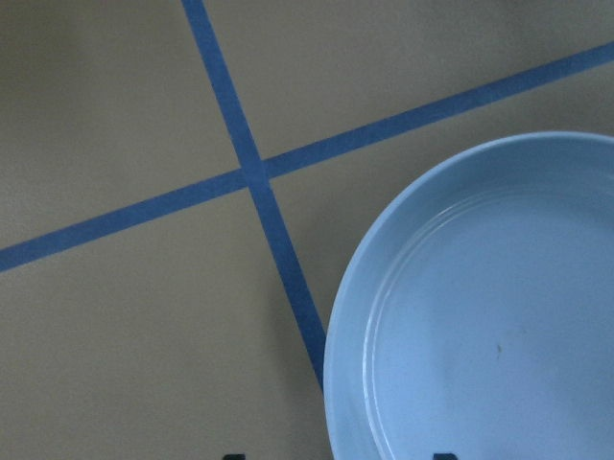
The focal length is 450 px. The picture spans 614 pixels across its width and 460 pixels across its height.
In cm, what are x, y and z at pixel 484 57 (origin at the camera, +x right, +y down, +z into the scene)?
(8.8, -8.8, 22.3)

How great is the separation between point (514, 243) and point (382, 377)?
0.08 meters

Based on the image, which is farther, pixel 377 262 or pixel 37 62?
pixel 37 62

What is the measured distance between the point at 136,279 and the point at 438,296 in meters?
0.14

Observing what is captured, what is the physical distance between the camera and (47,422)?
19.2 centimetres

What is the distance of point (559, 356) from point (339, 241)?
0.11 m

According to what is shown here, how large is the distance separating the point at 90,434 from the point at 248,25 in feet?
0.67

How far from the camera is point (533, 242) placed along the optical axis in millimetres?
201

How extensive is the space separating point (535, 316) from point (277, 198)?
0.13 meters

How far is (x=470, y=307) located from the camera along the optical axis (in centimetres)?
19.7

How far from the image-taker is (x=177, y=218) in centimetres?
20.7

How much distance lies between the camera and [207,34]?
0.22m

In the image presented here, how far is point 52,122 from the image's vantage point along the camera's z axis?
213 millimetres

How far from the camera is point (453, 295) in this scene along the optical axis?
0.648 ft

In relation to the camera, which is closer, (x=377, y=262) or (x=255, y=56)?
(x=377, y=262)

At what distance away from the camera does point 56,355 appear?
196mm

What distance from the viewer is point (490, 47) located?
224mm

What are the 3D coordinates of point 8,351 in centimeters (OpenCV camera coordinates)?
(-13.2, 5.2, 19.6)

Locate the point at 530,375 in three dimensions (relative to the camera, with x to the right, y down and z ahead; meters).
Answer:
(0.097, 0.062, 0.194)

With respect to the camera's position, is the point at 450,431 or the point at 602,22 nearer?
the point at 450,431

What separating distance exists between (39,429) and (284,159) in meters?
0.16
